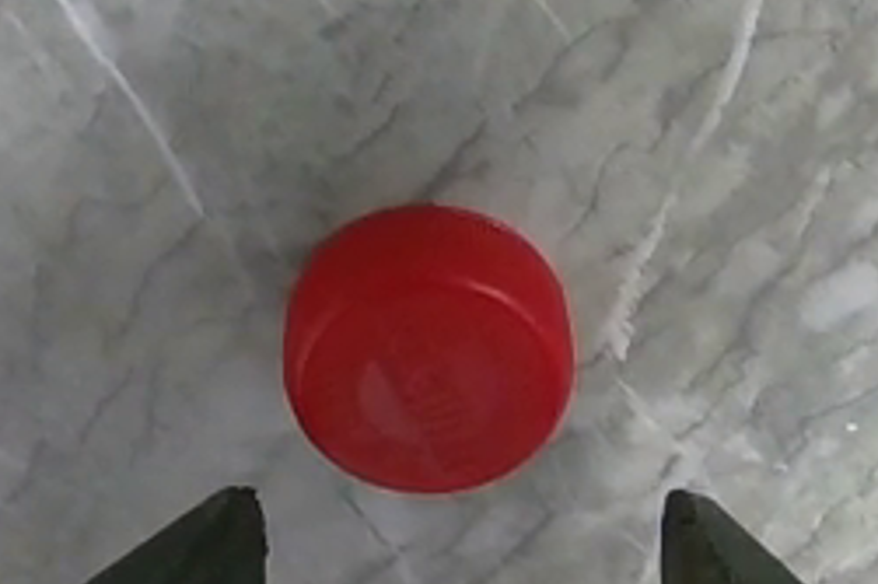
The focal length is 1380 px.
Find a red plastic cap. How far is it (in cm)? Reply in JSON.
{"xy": [428, 326], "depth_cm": 14.3}
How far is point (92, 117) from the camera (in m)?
0.141
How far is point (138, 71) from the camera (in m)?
0.139
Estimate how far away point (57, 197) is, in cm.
14.6
